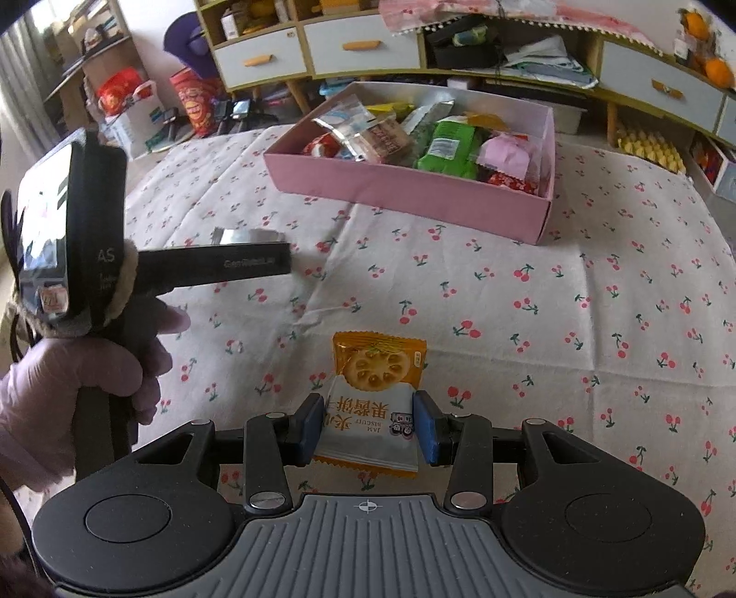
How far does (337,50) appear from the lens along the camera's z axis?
0.840m

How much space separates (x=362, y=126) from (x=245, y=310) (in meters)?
0.194

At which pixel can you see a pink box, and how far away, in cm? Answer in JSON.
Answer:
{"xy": [414, 188], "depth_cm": 24.8}

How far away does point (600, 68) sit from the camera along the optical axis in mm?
610

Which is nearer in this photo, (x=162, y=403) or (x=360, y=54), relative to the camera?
(x=162, y=403)

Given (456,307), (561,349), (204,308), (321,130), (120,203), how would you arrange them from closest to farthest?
1. (120,203)
2. (561,349)
3. (456,307)
4. (204,308)
5. (321,130)

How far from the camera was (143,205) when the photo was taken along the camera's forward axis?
0.374 metres

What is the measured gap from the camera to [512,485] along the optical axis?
0.464 feet

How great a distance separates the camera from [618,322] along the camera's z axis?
19.0cm

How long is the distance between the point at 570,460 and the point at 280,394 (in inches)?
6.56

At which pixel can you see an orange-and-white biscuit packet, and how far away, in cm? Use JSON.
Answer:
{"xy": [375, 395], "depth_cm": 13.3}

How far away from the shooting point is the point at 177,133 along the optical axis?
1313 millimetres

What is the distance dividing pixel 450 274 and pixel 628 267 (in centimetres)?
15.0

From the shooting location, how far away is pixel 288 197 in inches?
12.16

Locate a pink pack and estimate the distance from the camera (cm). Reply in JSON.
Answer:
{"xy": [506, 153], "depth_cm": 22.6}

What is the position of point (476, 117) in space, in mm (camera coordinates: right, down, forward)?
(97, -180, 263)

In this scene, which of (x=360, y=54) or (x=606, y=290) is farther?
(x=360, y=54)

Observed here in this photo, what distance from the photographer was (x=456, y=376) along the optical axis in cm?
19.2

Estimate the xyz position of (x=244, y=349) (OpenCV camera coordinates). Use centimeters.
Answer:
(-8.3, 2.1, 21.8)

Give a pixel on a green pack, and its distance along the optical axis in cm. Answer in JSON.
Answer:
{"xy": [448, 147], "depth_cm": 24.3}

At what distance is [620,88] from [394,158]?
38.19 inches
